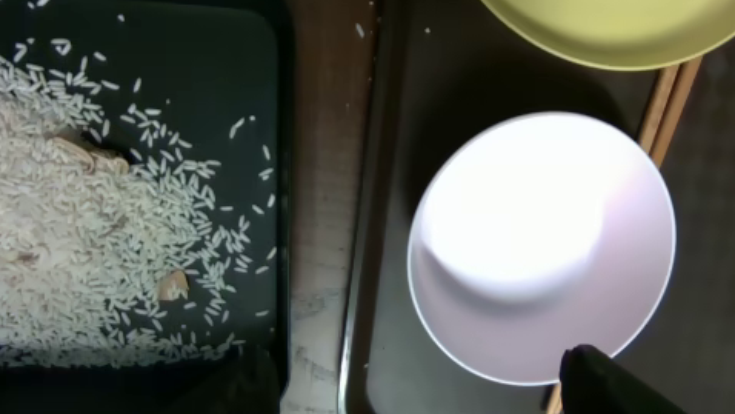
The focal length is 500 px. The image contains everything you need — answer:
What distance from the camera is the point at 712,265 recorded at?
10.28 inches

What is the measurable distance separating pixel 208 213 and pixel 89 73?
7.6 centimetres

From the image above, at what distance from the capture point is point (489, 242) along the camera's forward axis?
9.79 inches

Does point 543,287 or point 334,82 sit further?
point 543,287

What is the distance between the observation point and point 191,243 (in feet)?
0.79

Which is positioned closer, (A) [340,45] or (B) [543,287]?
(A) [340,45]

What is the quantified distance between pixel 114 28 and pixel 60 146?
0.180ft

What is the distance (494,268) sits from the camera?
0.25 metres

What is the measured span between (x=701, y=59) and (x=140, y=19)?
26.8cm

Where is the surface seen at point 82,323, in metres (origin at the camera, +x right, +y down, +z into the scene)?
(-0.131, 0.054, 0.244)

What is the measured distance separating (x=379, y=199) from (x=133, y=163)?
0.363 ft

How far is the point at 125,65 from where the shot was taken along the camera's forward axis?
0.22 meters

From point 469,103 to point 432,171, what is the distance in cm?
3.7

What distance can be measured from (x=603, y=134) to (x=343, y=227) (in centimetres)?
12.7

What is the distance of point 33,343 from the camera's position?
0.801ft

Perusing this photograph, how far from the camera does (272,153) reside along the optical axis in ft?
0.77

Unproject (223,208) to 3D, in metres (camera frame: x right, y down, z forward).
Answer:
(-0.066, 0.001, 0.238)

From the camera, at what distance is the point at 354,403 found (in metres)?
0.26

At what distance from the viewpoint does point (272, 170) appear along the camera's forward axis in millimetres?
236

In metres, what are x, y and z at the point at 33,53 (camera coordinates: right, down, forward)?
(-0.139, -0.064, 0.219)

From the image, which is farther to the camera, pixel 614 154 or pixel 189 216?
pixel 189 216
